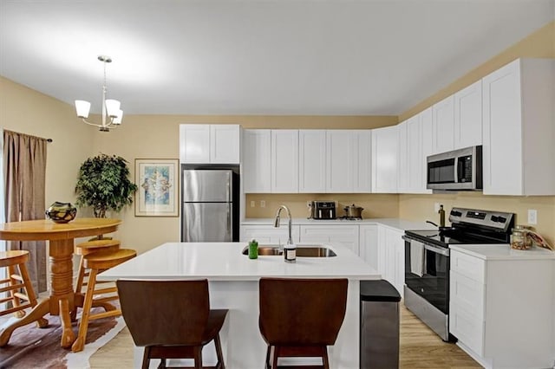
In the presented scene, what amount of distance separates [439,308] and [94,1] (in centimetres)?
365

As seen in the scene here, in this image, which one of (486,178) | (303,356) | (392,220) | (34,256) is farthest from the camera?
(392,220)

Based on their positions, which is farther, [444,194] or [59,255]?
[444,194]

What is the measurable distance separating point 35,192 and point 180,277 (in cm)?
329

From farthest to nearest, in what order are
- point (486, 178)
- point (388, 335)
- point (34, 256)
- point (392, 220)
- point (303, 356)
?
1. point (392, 220)
2. point (34, 256)
3. point (486, 178)
4. point (388, 335)
5. point (303, 356)

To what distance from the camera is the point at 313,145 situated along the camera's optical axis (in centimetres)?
471

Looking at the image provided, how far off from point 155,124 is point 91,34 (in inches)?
104

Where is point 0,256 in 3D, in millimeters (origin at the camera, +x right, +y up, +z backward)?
(-2549, -666, -2814)

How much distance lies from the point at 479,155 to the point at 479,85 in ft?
1.99

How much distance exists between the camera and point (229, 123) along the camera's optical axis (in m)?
5.01

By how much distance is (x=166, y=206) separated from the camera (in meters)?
4.99

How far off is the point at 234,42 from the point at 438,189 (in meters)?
2.49

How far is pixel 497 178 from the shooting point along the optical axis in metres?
2.45

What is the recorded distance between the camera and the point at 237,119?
501 centimetres

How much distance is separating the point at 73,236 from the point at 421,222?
4151 millimetres

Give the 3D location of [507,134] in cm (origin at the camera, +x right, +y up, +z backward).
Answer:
(176, 38, -234)

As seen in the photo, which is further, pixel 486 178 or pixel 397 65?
pixel 397 65

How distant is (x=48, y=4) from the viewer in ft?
6.81

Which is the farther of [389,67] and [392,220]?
[392,220]

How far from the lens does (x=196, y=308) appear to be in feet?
5.09

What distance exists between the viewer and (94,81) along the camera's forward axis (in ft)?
11.7

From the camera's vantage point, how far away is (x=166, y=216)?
500 centimetres

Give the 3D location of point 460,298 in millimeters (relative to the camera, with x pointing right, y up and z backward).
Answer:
(1500, -933, -2502)
